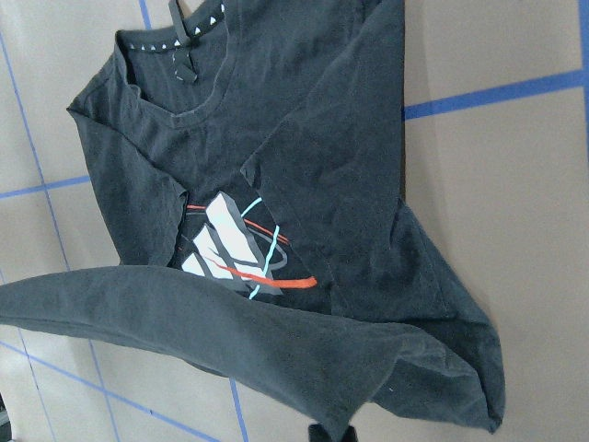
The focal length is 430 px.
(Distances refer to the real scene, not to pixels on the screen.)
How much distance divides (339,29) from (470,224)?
6.97 inches

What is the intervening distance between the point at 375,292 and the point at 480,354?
0.302ft

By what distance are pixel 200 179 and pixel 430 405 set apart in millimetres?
321

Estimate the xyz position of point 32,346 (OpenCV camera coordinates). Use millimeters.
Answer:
(-630, 304, 1016)

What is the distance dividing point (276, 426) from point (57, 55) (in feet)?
1.917

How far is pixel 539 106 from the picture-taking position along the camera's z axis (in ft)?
0.862

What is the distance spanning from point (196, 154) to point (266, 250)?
13.4 cm

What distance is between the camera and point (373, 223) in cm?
34.8

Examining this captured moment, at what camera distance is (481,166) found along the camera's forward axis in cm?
29.3

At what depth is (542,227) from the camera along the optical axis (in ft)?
0.915

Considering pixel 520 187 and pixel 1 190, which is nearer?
pixel 520 187

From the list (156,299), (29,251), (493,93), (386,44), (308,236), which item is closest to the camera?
(156,299)

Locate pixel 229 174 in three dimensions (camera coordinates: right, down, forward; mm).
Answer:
(-69, -47, 447)

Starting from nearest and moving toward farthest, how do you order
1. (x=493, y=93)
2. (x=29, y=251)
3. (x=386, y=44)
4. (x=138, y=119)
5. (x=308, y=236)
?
1. (x=493, y=93)
2. (x=386, y=44)
3. (x=308, y=236)
4. (x=138, y=119)
5. (x=29, y=251)

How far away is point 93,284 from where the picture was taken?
0.857 ft

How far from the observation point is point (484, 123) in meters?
0.285

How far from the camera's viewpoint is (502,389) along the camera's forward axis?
32.1 cm

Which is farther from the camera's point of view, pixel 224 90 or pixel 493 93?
pixel 224 90

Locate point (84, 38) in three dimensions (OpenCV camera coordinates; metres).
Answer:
(-0.276, -0.237, 0.554)

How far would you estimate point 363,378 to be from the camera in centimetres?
17.3

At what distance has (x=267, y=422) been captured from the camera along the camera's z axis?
51.4 cm

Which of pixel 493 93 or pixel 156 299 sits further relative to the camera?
pixel 493 93

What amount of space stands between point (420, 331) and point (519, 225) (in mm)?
112
